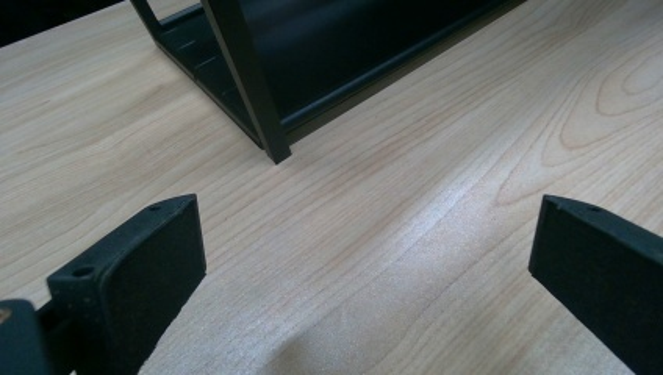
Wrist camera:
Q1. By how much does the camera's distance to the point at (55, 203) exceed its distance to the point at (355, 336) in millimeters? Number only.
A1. 74

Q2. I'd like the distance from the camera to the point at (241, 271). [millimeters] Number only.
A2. 149

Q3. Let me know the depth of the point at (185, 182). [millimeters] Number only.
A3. 193

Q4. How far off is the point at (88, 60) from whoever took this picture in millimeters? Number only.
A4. 328

